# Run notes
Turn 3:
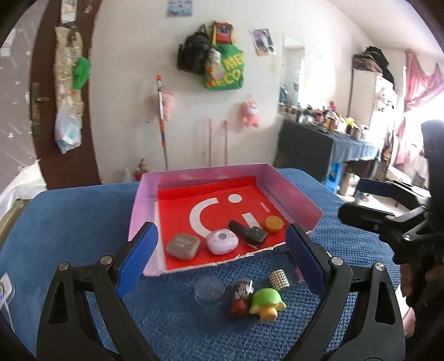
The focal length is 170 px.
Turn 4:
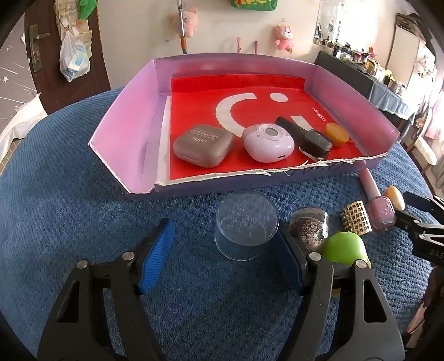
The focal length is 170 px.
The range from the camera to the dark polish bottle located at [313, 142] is 16 centimetres.
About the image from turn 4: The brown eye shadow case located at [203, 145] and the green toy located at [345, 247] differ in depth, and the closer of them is the green toy.
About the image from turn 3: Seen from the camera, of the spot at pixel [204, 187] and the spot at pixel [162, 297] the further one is the spot at pixel [204, 187].
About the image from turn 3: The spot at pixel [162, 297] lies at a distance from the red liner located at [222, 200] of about 26 centimetres.
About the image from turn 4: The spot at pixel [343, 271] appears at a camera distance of 6 centimetres.
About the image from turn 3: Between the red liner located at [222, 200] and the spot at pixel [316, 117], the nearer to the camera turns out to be the red liner located at [222, 200].
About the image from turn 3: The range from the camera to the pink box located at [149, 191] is 38 centimetres.
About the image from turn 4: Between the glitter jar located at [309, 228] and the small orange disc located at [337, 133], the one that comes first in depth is the glitter jar.
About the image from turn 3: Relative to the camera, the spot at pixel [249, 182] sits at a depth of 45 centimetres.
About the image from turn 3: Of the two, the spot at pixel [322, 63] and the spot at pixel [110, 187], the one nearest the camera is the spot at pixel [110, 187].
